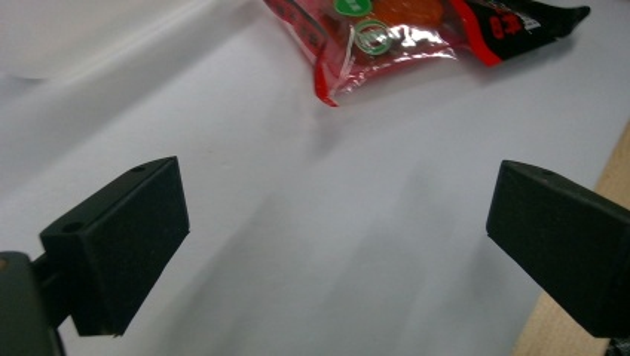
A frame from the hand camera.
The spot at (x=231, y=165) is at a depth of 138 millimeters.
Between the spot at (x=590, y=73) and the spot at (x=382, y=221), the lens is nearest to the spot at (x=382, y=221).
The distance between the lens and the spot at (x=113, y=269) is 62 millimeters.
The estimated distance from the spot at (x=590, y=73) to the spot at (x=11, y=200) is 276 millimeters.
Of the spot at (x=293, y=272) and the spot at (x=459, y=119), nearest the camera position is the spot at (x=293, y=272).
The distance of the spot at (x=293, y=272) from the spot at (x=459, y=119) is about 103 millimeters.
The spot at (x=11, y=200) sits 130 millimeters from the camera.
